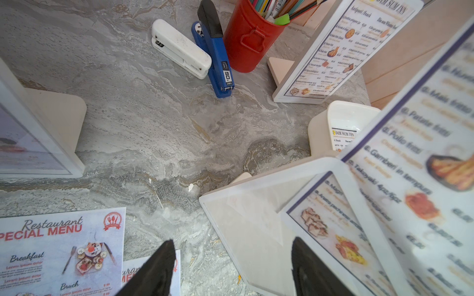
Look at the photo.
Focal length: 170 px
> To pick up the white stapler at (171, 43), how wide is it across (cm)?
My estimate is 4.4 cm.
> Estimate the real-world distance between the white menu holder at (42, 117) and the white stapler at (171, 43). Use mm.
201 mm or so.
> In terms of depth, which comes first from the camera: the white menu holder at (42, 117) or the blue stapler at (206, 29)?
The white menu holder is closer.
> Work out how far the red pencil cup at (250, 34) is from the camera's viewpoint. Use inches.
The camera is 10.6 in from the red pencil cup at (250, 34).
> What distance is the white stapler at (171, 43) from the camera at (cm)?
It's roughly 26.8 cm from the lens.
